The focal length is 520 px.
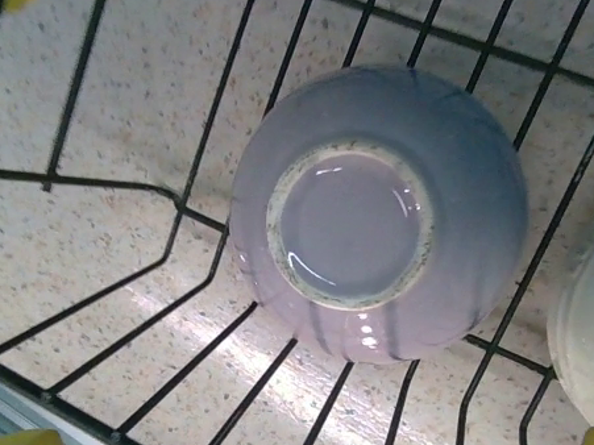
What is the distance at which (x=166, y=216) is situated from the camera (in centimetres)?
27.0

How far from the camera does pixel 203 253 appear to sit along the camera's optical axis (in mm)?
265

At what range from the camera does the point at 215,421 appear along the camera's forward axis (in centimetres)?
26.7

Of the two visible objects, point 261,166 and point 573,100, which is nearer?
point 261,166

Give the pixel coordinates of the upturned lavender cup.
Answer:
(377, 213)

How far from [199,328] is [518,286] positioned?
6.21 inches

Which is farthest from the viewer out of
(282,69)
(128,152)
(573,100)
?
(128,152)

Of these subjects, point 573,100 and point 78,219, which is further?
point 78,219

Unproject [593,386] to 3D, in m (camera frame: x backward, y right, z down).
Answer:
(-0.160, 0.096, 0.053)

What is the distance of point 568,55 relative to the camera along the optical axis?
21.7 cm

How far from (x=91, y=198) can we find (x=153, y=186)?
0.130ft

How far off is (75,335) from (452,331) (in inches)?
8.45

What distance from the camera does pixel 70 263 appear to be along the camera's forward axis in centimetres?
28.8

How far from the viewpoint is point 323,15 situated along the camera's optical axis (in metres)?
0.245

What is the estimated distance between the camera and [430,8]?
230 millimetres

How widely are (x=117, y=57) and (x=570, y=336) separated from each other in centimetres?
24.5

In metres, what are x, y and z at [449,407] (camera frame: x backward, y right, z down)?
(-0.234, 0.072, 0.087)

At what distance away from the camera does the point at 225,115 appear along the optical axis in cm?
25.9
